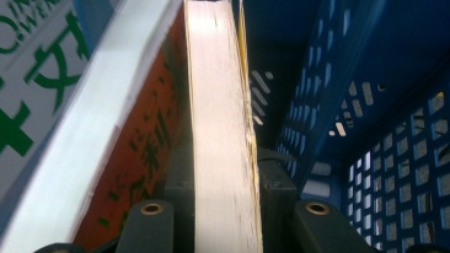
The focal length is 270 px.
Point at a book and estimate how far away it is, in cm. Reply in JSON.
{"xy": [98, 171], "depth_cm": 7.4}
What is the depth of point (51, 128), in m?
0.149
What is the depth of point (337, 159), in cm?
30.5
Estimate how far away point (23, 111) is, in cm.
13.1
